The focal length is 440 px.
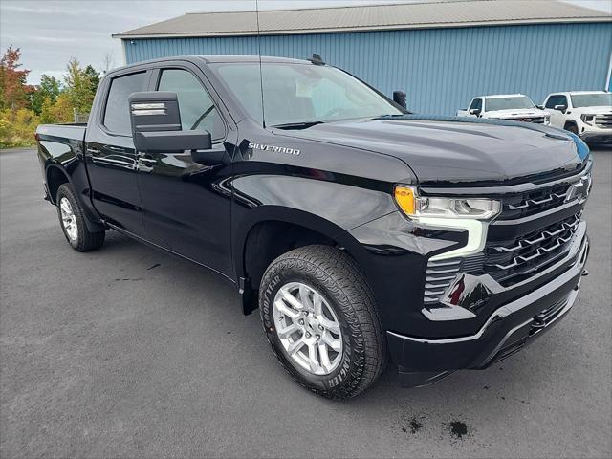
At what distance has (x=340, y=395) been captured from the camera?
2238 millimetres

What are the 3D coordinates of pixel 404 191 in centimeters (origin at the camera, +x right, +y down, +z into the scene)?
(40, -15, 179)

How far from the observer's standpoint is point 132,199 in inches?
135

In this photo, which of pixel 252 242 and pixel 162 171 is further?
pixel 162 171

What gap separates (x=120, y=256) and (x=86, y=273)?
1.59 ft

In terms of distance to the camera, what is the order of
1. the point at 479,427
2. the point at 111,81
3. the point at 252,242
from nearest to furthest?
1. the point at 479,427
2. the point at 252,242
3. the point at 111,81

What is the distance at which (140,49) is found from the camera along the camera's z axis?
70.1 ft

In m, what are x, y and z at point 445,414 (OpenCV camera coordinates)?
(0.70, 0.93, 2.21)

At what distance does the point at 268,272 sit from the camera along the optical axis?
2383 millimetres

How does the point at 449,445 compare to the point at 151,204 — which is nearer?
the point at 449,445

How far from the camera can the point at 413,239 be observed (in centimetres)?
178

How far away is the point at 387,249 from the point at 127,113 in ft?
8.99

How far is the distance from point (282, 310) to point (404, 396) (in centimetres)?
80

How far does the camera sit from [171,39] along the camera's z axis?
819 inches

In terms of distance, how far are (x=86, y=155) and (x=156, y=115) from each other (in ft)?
6.55

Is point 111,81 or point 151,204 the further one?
point 111,81

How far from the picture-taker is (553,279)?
2113 mm

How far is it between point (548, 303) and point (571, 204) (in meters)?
0.51

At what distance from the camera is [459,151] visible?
6.17 feet

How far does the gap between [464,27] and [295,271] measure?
19.3m

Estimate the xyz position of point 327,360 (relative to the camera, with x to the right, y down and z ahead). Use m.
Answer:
(0.11, 0.68, 2.29)

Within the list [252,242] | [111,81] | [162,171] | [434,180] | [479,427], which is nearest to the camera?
[434,180]

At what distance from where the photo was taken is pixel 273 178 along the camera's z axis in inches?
89.6
